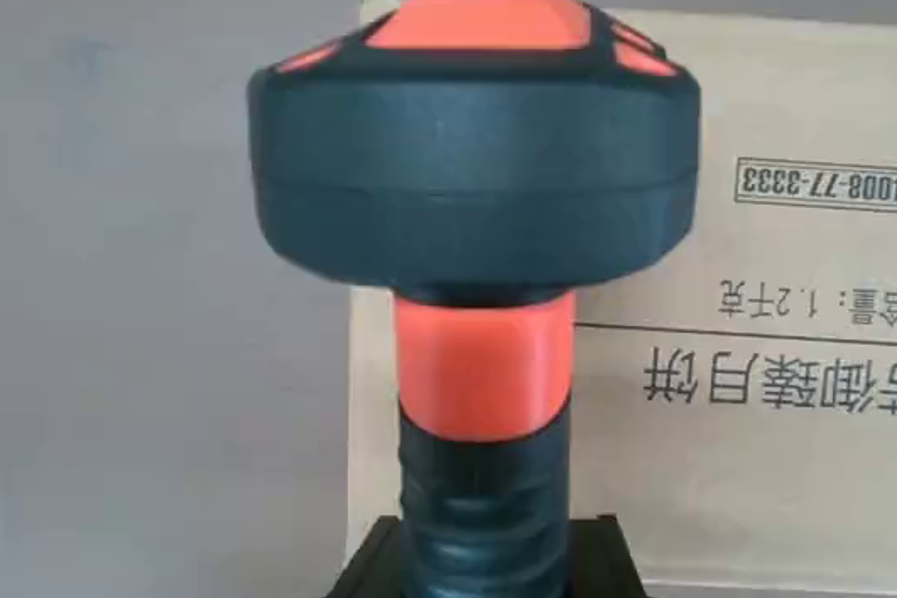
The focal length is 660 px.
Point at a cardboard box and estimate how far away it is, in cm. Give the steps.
Position in the image: (823, 401)
Endpoints: (820, 588), (846, 26)
Apparent size = √((846 − 820)² + (588 − 26)²) = 563 px
True size ≈ 18.9 cm
Distance from the camera = focal length × true size / apparent size = 660 × 18.9 / 563 = 22.2 cm
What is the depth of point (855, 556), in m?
0.227
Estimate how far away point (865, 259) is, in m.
0.215
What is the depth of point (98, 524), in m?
0.479
